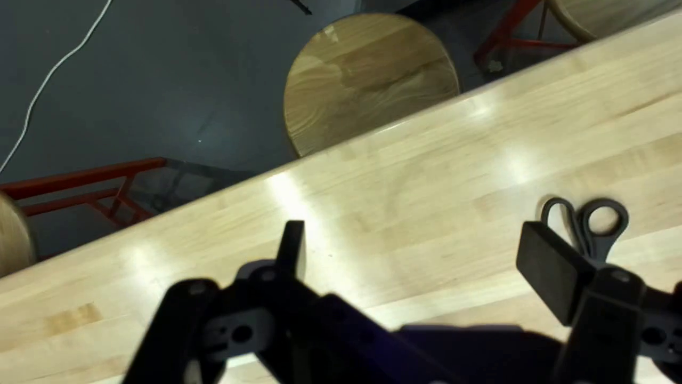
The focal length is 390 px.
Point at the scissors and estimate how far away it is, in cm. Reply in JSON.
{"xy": [595, 243], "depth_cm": 35.5}
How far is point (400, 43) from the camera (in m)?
0.693
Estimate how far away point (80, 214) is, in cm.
178.6
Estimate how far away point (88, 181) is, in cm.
123.4
